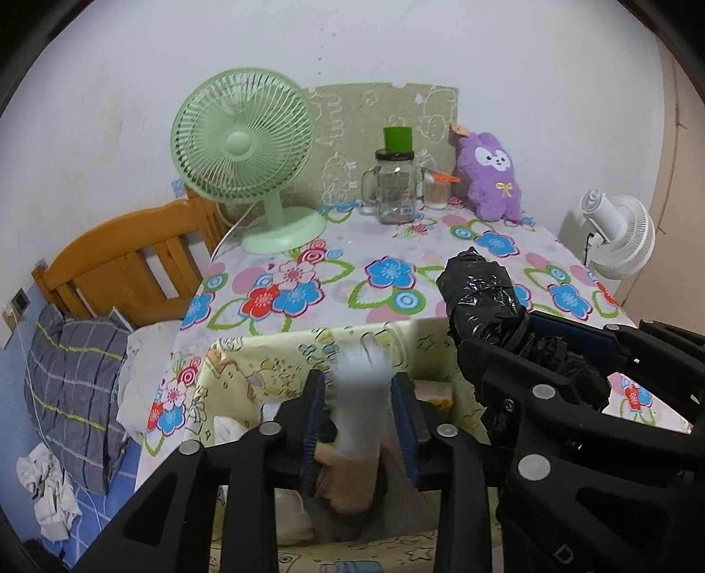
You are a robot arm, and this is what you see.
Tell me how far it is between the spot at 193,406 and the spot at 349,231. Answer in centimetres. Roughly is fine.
Approximately 41 cm.
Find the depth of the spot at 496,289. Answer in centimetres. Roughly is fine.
Approximately 11 cm.
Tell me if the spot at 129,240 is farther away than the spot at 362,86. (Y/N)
Y.
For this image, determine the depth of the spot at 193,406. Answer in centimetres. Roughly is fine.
Approximately 14 cm.
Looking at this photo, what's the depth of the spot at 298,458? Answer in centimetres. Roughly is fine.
Approximately 7 cm.
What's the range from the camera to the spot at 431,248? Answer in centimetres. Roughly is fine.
Approximately 43 cm.
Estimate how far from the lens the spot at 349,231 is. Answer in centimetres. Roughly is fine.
Approximately 49 cm.
